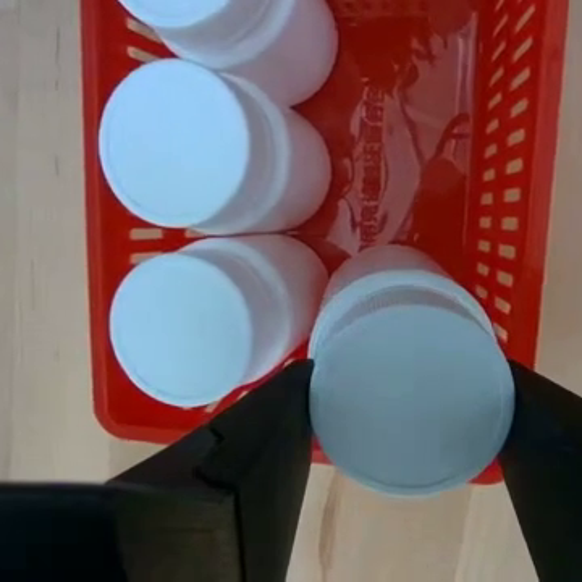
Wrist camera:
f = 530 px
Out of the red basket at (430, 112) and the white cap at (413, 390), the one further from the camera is the red basket.
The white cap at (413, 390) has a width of 0.03 m.
